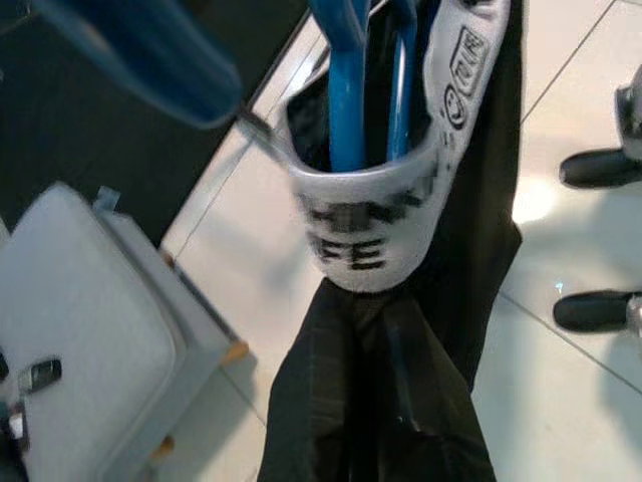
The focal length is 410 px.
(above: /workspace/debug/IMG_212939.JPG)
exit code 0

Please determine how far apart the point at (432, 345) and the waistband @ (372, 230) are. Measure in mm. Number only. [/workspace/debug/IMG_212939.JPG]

21

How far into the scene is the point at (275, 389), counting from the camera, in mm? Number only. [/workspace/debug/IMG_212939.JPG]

67

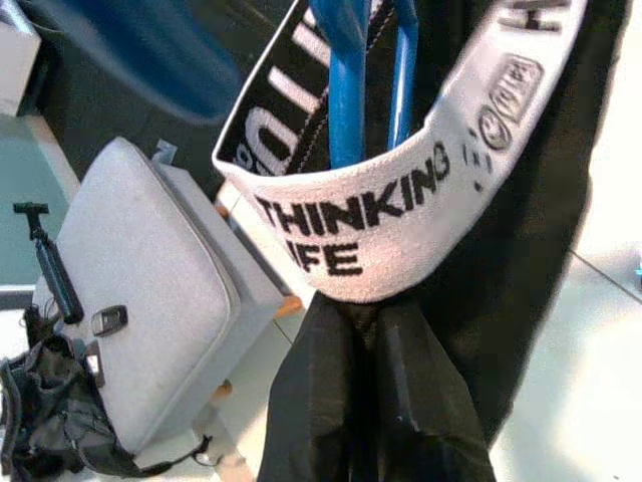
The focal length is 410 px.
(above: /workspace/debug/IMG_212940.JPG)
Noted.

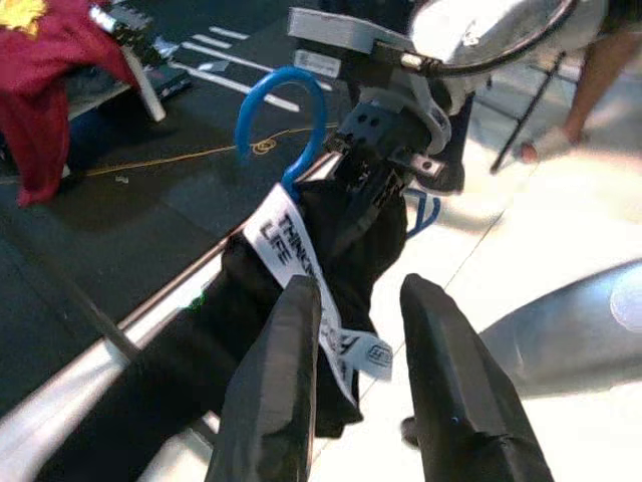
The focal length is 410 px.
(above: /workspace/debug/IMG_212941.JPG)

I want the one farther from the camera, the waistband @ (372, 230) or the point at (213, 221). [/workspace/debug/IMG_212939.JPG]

point at (213, 221)

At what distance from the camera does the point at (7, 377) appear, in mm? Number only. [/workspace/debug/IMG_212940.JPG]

724

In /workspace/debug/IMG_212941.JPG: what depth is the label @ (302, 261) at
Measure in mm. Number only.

271

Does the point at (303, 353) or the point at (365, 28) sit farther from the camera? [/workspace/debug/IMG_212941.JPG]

point at (365, 28)

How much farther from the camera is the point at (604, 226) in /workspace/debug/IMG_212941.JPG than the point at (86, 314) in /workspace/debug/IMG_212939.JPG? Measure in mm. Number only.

378

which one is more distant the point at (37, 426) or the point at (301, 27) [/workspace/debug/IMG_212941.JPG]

point at (37, 426)

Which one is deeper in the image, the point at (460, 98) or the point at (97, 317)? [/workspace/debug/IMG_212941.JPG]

point at (97, 317)

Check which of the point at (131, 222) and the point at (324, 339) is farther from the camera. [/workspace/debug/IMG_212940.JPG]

point at (131, 222)

